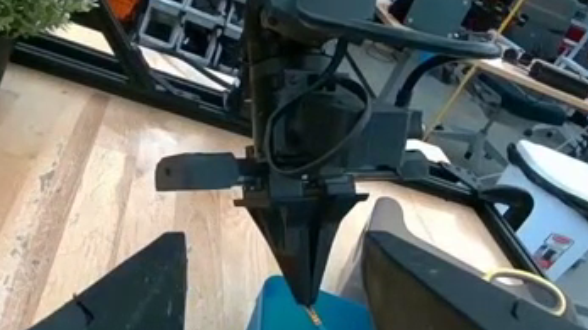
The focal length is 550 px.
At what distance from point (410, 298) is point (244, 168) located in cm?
24.7

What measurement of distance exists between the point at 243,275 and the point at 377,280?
406 millimetres

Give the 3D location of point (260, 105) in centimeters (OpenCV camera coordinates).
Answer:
(-2.3, -3.8, 34.8)

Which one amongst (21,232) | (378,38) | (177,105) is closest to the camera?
(378,38)

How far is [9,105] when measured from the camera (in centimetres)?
54.3

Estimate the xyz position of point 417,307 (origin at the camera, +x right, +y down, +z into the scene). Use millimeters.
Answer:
(18, 21, 84)

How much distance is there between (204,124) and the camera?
0.695 meters

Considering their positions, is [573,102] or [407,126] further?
[573,102]

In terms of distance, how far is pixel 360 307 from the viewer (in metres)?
0.433

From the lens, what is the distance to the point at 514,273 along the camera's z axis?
54.4 centimetres

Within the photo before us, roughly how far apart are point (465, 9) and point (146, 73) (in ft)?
6.363

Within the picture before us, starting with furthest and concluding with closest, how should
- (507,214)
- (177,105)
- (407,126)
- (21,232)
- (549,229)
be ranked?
(549,229) → (507,214) → (177,105) → (21,232) → (407,126)

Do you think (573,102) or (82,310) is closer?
(82,310)

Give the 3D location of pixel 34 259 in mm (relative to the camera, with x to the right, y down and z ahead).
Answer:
(-198, 73, 396)

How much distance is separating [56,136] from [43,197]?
4.02 inches

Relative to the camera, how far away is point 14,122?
523 millimetres

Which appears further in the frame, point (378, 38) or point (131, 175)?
point (131, 175)

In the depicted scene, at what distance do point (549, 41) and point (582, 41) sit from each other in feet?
2.126

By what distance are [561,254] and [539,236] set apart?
0.395ft

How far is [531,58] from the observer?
2.724m

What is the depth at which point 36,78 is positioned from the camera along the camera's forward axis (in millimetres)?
611

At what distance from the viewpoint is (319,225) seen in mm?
356

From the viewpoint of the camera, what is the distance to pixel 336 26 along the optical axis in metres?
0.271
